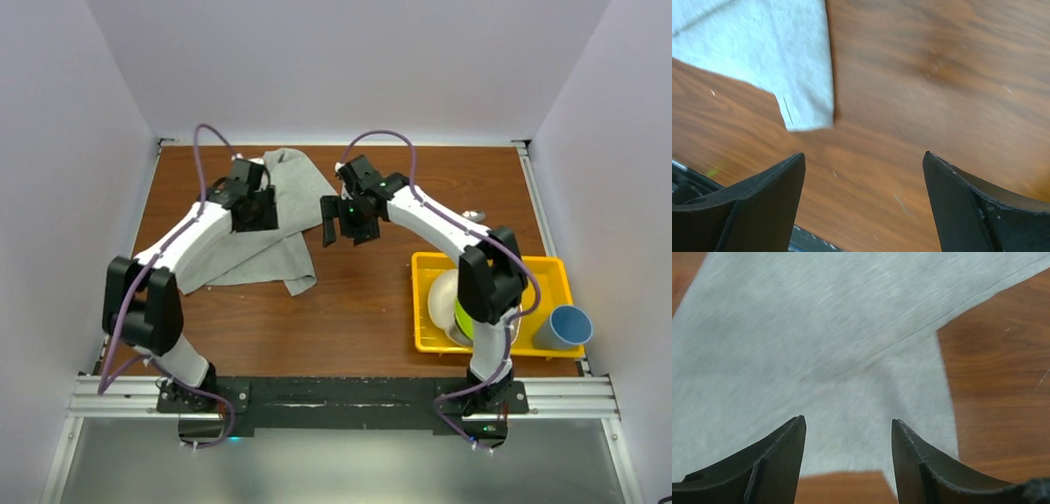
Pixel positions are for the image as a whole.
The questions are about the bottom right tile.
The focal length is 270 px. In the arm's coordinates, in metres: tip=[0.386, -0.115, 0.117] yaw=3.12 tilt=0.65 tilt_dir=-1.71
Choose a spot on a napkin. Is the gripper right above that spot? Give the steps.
Napkin: at (844, 301)
Where the gripper would land: (841, 384)
Offset right in the picture ≈ 0.002 m
Offset up in the picture ≈ 0.074 m
Picture right, in the arm's axes = (cos(yaw), sin(yaw)) = (cos(3.12), sin(3.12)) = (-1.000, 0.022)
Picture up, in the arm's axes = (-sin(yaw), cos(yaw)) = (-0.022, -1.000)
Move = offset right × picture right + offset up × picture up = 0.002 × (-1.000, 0.022) + 0.074 × (-0.022, -1.000) = (-0.004, -0.074) m
New position = tip + move = (0.386, -0.115) + (-0.004, -0.074) = (0.382, -0.189) m
Length of the move = √((-0.004)² + (-0.074)²) = 0.074 m
Lined up (within 0.02 m)? 0.074 ≥ 0.02, so no
